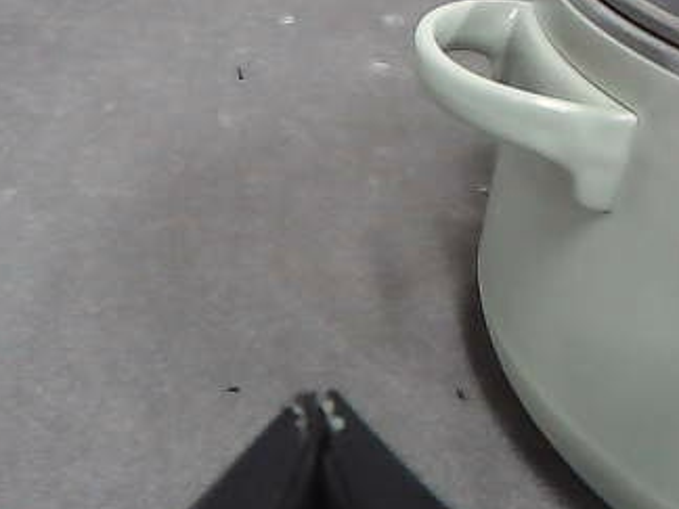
Prompt: Is the point at x=468, y=26 more remote from the camera than the point at x=187, y=61?
Response: no

Prompt: Tell me the distance from the camera to the point at x=3, y=434. Use a full sentence.
Response: The scene depth at the point at x=3, y=434 is 281 millimeters.

Prompt: Could you figure out which of the point at x=468, y=365 and the point at x=675, y=361 is farther away? Use a full sentence.
Response: Between the point at x=468, y=365 and the point at x=675, y=361, the one lying at greater depth is the point at x=468, y=365.

Prompt: Distance of the point at x=116, y=482 from the lens? Use a full sentence.
Response: The depth of the point at x=116, y=482 is 269 millimeters.

Prompt: In this picture, how far from the camera is the point at x=133, y=189? Use a full sentence.
Response: The depth of the point at x=133, y=189 is 399 millimeters.

Prompt: The point at x=133, y=189 is how far from the point at x=468, y=26? Use a full sentence.
Response: From the point at x=468, y=26 to the point at x=133, y=189 it is 194 millimeters.

Prompt: What distance separates the point at x=116, y=482 from the point at x=3, y=434? Use a full sentence.
Response: The distance from the point at x=116, y=482 to the point at x=3, y=434 is 40 millimeters.

